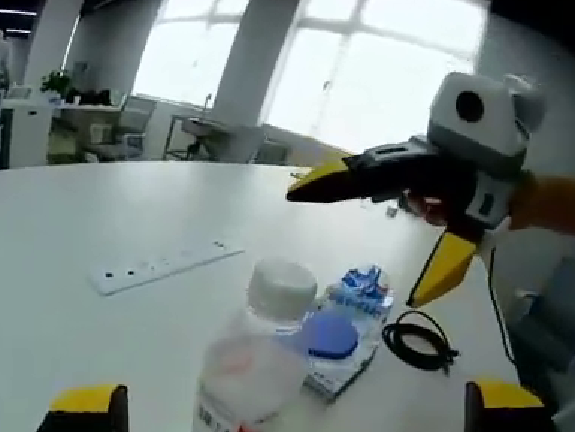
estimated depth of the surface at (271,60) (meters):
2.870
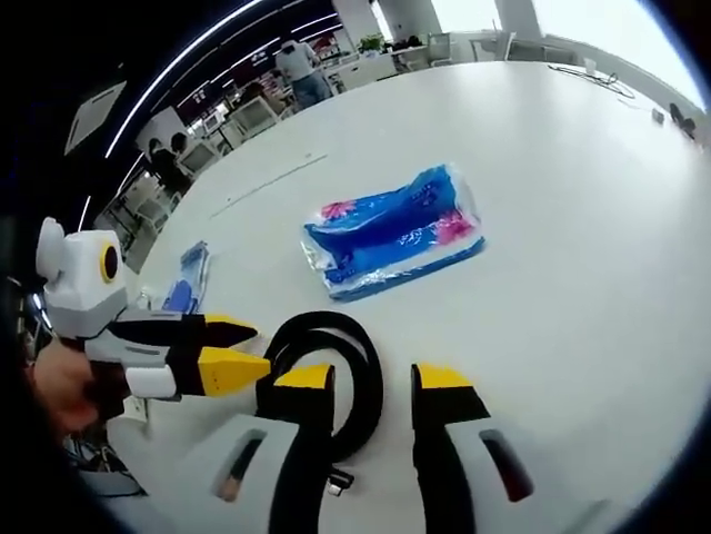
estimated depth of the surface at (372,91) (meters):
0.604
